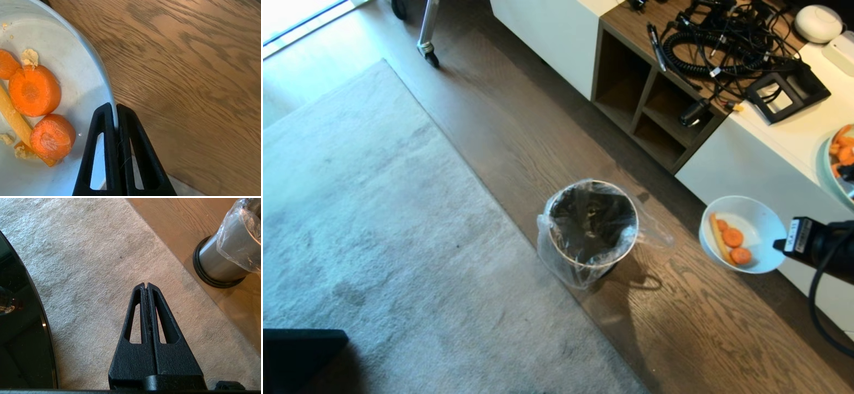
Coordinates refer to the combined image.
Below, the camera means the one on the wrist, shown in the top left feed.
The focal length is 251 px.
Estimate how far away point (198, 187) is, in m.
0.688
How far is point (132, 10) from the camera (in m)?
0.513
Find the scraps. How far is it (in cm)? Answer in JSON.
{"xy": [31, 91], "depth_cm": 15.1}
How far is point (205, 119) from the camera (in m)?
0.594
